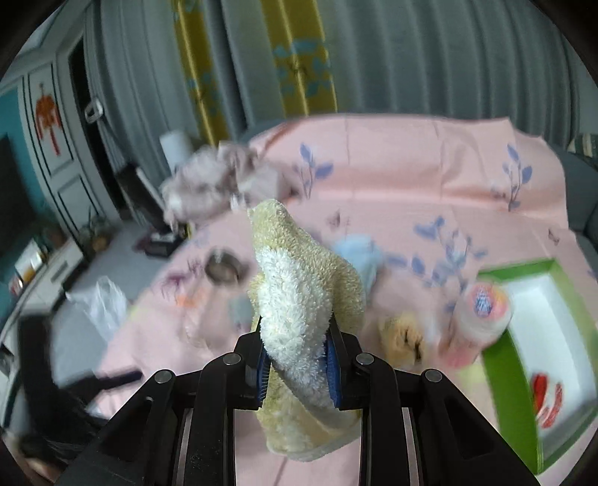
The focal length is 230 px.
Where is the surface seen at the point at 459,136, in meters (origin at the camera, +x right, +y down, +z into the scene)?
(0.422, -0.312, 0.431)

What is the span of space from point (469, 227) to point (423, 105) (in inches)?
26.22

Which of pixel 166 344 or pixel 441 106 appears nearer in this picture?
pixel 166 344

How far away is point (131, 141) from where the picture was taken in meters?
1.119

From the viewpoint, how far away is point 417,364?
0.691 ft

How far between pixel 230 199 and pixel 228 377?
1.921ft

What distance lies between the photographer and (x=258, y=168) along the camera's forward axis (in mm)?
572

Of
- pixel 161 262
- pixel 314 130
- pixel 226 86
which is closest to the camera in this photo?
pixel 314 130

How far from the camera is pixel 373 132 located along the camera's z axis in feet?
1.670

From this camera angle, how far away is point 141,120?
1.016 meters

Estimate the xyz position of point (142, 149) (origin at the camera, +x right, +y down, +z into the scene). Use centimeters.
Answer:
(-102.4, -70.5, 115.4)

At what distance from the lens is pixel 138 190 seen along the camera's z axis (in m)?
1.029

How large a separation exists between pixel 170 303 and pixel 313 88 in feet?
3.104

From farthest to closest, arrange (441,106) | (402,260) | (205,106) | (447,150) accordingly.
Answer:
(205,106)
(441,106)
(447,150)
(402,260)

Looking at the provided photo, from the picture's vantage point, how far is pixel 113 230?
1.773 metres

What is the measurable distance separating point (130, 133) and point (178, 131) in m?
0.599

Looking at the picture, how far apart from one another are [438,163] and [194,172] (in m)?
0.637

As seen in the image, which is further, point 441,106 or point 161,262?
point 161,262

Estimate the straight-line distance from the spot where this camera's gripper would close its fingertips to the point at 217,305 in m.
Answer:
0.278

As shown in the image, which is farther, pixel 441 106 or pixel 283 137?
pixel 441 106

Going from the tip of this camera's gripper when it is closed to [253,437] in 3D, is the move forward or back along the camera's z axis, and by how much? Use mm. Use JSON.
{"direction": "forward", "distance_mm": 69}

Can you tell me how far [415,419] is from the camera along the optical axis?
56mm

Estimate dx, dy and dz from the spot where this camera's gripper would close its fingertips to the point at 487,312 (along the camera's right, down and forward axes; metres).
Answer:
(0.173, 0.015, 0.023)

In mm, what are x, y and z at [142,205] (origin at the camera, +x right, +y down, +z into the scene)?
(-881, -286, 1082)

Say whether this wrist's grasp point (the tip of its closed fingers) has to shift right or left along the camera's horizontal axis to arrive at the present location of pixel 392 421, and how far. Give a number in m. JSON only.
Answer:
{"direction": "right", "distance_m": 0.024}

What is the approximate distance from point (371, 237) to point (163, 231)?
1310 millimetres

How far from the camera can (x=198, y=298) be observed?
38.4cm
